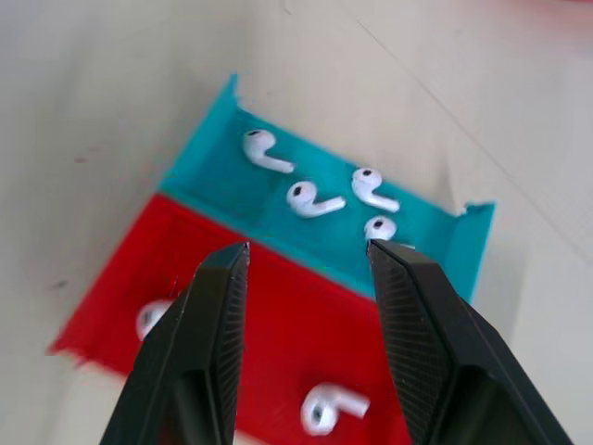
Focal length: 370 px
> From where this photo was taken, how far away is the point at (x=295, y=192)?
It's 20.5 cm away.
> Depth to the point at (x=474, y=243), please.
That's 20.7 cm.
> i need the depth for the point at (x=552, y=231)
23.7 cm or so.
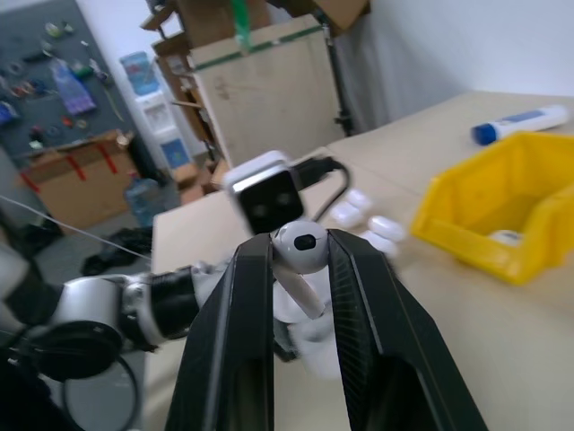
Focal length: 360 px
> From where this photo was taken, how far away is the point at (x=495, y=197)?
It's 39.3 cm away.
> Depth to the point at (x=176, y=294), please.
That's 29.3 cm.
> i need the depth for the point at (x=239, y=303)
6.6 cm or so.
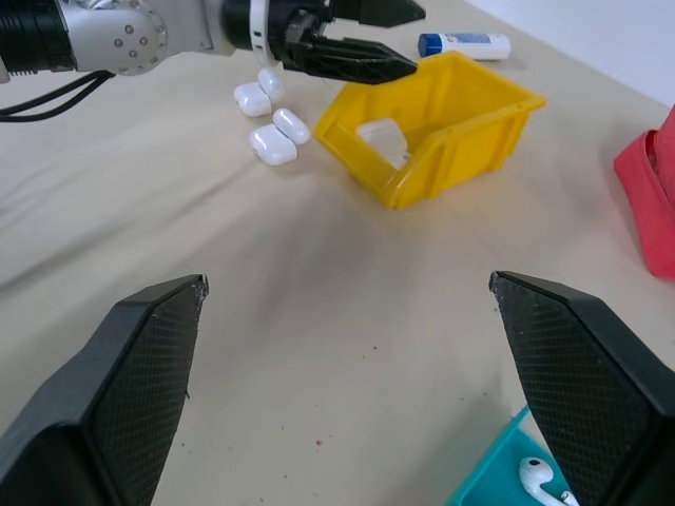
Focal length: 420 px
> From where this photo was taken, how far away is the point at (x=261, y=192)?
It's 40.0 cm away.
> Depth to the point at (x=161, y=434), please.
That's 7.4 cm.
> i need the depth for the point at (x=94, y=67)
27.2 cm or so.
